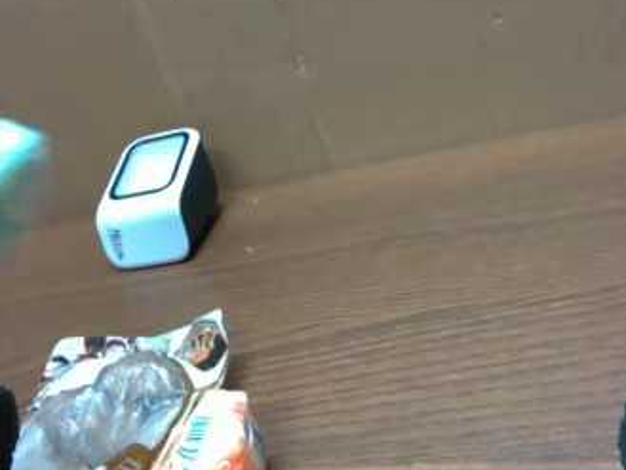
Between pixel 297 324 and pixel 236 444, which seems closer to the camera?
pixel 236 444

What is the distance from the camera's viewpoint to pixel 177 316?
0.499m

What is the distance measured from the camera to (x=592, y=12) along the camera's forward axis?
528 mm

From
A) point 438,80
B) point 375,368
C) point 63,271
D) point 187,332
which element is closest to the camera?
point 375,368

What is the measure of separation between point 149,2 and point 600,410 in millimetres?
535

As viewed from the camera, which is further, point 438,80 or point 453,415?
point 438,80

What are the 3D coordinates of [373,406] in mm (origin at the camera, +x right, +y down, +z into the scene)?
(34, 95, 353)

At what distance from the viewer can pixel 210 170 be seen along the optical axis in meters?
0.635

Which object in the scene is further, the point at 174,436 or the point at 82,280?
the point at 82,280

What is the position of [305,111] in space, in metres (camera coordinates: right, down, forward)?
(-0.007, -0.129, 0.635)

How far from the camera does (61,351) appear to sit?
44.8 cm

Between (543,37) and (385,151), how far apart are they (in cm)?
18.9

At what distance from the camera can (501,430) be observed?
12.33 inches

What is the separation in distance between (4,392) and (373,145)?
0.568 meters

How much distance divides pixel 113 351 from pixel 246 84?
0.321 m

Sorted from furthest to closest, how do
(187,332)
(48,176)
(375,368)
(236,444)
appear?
(48,176), (187,332), (375,368), (236,444)

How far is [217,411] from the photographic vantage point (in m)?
0.314

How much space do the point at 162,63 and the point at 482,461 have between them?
504 mm

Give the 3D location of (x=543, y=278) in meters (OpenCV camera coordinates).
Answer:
(0.151, 0.028, 0.402)

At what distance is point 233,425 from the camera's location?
30.8 centimetres

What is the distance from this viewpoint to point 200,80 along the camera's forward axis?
641 millimetres

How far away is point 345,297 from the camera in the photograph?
45.3 cm

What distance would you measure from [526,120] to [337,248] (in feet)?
0.775
